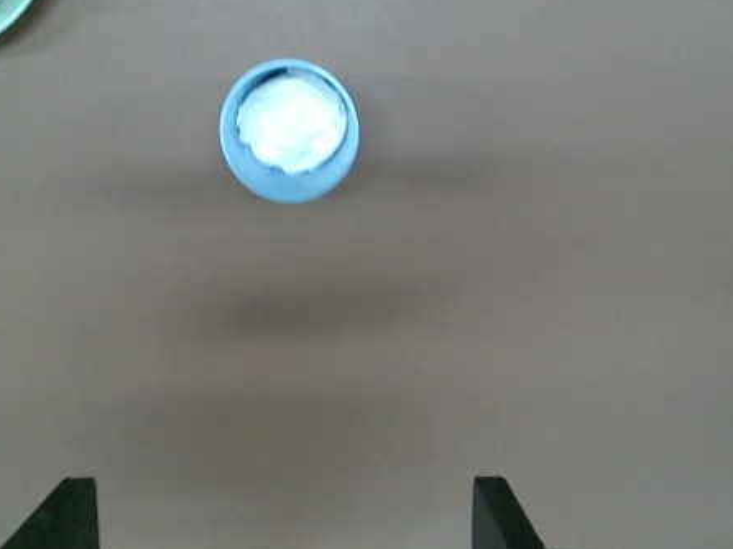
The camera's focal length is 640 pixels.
Q1. Order point (689, 539) and point (396, 347) by distance to the camera: which is closest?
(a) point (689, 539)
(b) point (396, 347)
A1. b

Q2. What is the depth value of point (520, 165)?
(a) 2592mm
(b) 477mm
(c) 839mm
(d) 1474mm
A2. b

Q3. From the camera, how far is point (513, 349)?
(a) 2214mm
(b) 4531mm
(c) 528mm
(d) 1082mm
A3. c

Q4. depth from camera for point (178, 324)
(a) 1018mm
(b) 503mm
A4. b

Q5. Using depth, how far is point (396, 347) from point (520, 165)?
(a) 60mm
(b) 101mm
(c) 172mm
(d) 292mm
A5. c

Q6. What's the range from the camera to point (23, 242)?
(a) 472mm
(b) 861mm
A6. a

